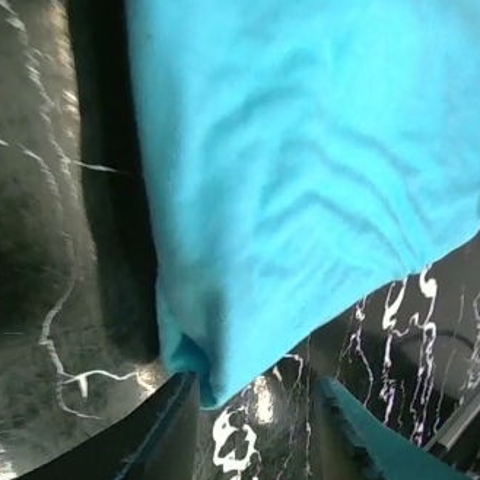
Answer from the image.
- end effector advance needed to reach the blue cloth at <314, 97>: 85 millimeters
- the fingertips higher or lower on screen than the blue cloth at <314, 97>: lower
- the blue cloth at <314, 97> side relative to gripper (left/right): right
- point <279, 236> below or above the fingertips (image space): above
